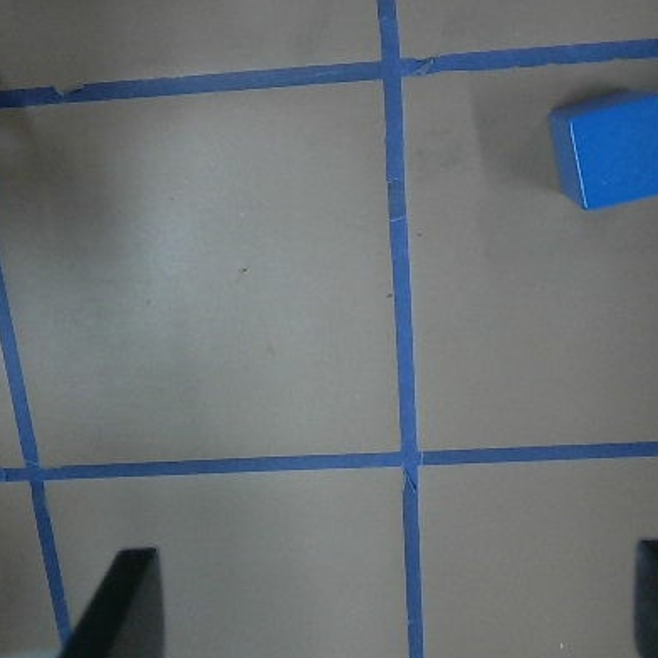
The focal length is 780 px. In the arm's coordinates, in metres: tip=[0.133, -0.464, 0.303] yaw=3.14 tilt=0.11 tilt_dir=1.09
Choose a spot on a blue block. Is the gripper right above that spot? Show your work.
Blue block: at (613, 141)
Where the gripper would land: (386, 273)
Gap right in the image ≈ 0.113 m
Gap up in the image ≈ 0.076 m
Image right, in the arm's axes = (cos(yaw), sin(yaw)) = (cos(3.14), sin(3.14)) = (-1.000, 0.002)
Image up, in the arm's axes = (-sin(yaw), cos(yaw)) = (-0.002, -1.000)
Move = gap right · image right + gap up · image up = 0.113 · (-1.000, 0.002) + 0.076 · (-0.002, -1.000) = (-0.113, -0.076) m
New position = tip + move = (0.133, -0.464) + (-0.113, -0.076) = (0.020, -0.540) m
Length of the move = √((-0.113)² + (-0.076)²) = 0.136 m
Lined up (within 0.02 m)? 0.136 ≥ 0.02, so no
